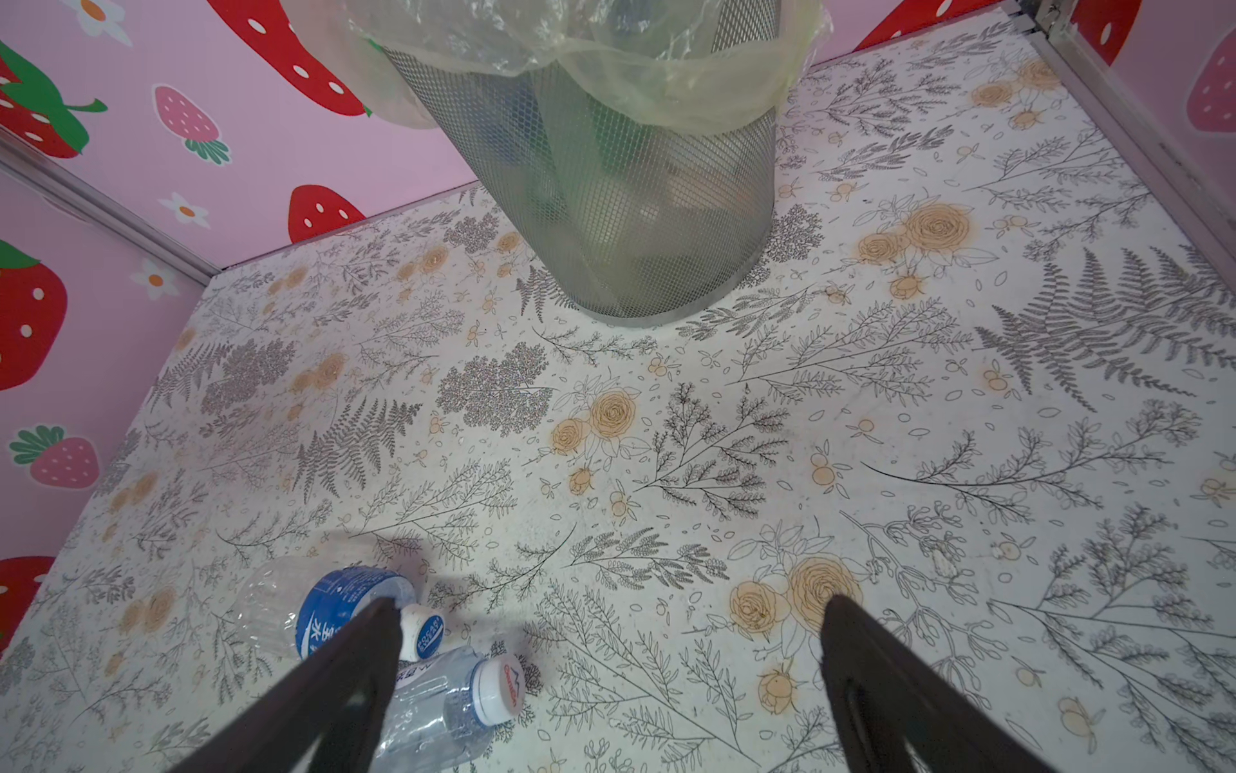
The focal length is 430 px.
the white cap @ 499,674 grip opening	31 millimeters
